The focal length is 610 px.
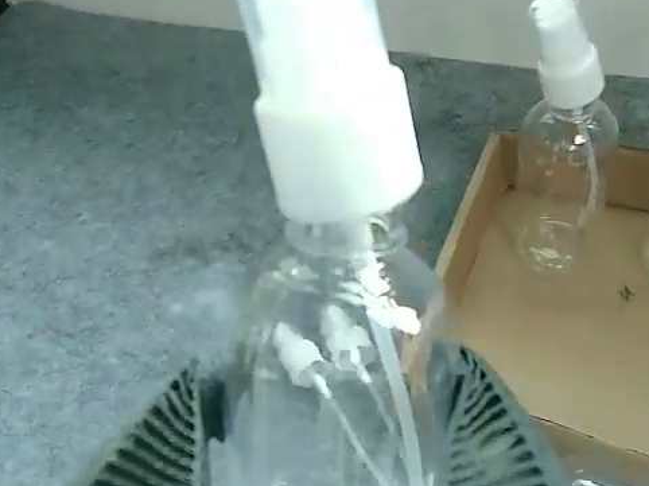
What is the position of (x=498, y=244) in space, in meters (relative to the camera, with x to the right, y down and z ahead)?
(0.096, 0.001, 0.331)

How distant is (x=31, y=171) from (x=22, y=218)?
48 mm

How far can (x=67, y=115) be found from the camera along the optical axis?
0.50 metres

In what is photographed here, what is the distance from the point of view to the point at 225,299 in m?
0.35

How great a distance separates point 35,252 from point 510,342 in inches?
12.08

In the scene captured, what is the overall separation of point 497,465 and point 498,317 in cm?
22.2

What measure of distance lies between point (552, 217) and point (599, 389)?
0.10 metres

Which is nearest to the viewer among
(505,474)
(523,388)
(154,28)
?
(505,474)

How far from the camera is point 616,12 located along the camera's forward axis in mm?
364

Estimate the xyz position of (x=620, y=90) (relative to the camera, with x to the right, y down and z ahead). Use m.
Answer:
(0.189, -0.098, 0.383)

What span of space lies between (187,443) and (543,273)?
0.841ft

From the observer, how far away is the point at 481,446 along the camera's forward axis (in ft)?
0.31

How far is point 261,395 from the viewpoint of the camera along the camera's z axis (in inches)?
4.26

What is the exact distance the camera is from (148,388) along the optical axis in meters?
0.33

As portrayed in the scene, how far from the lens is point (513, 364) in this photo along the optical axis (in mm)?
287

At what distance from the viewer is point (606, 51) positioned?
0.39 metres

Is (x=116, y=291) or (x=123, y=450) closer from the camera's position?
(x=123, y=450)

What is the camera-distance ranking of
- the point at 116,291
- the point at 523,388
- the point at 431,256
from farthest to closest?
the point at 116,291 > the point at 431,256 > the point at 523,388

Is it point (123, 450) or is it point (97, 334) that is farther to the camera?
point (97, 334)

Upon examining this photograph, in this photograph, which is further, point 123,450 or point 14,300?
point 14,300

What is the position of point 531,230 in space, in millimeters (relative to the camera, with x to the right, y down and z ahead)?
(114, -7, 330)

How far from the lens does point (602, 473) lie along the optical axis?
0.742ft

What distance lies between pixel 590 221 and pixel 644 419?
10.9cm
